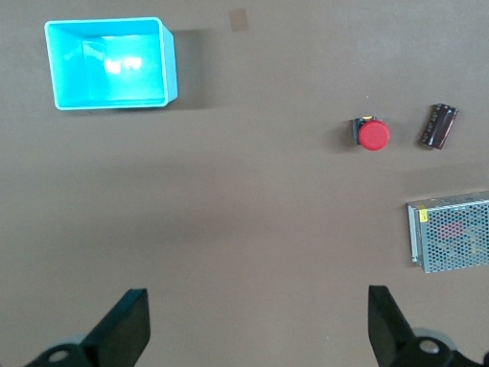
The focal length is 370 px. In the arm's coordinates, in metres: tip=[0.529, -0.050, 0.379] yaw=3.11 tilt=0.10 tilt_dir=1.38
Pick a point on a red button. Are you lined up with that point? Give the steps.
Red button: pixel (373, 136)
Where the gripper would land: (281, 149)
Error right in the image ≈ 0.119 m
Error up in the image ≈ 0.028 m
Image right, in the arm's axes = (cos(yaw), sin(yaw)) = (cos(3.11), sin(3.11)) = (-1.000, 0.032)
Image up, in the arm's axes = (-sin(yaw), cos(yaw)) = (-0.032, -1.000)
Move = error right · image right + error up · image up = 0.119 · (-1.000, 0.032) + 0.028 · (-0.032, -1.000) = (-0.120, -0.024) m
New position = tip + move = (0.529, -0.050) + (-0.120, -0.024) = (0.409, -0.074) m
Distance to move = √((-0.120)² + (-0.024)²) = 0.122 m
Lined up (within 0.02 m)? 0.122 ≥ 0.02, so no
